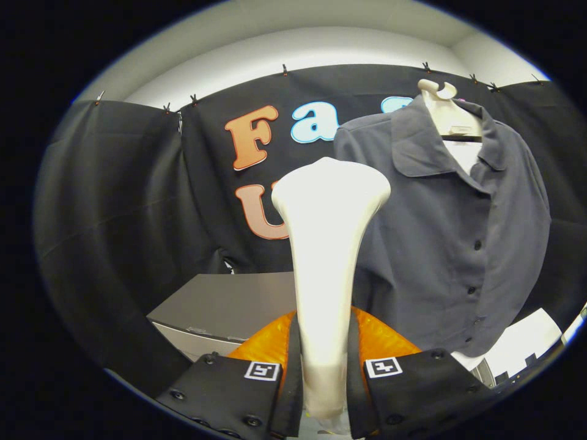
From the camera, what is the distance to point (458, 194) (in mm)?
225

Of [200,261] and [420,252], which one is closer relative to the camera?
[420,252]

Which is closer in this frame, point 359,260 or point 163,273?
point 359,260

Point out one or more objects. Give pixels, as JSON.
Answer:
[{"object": "pale hanger", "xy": [447, 113]}]

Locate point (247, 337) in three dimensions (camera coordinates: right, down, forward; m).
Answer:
(-0.100, 0.261, 0.323)

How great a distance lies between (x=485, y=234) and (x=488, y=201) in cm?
6.6

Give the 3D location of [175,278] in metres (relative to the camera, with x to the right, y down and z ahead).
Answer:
(-0.681, 0.363, 0.945)

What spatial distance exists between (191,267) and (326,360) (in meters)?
1.167

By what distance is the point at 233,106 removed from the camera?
3.158 ft

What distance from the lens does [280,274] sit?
1.982 feet

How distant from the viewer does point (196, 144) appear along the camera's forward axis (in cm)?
107.4

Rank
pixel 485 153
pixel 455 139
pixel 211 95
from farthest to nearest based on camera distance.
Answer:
pixel 211 95
pixel 455 139
pixel 485 153

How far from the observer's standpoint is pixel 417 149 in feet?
0.774

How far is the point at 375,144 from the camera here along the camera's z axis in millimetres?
265

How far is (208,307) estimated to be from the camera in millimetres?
447

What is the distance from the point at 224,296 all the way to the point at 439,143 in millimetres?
628

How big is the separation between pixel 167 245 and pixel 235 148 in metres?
0.720

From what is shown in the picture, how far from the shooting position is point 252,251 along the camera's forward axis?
120.7 centimetres
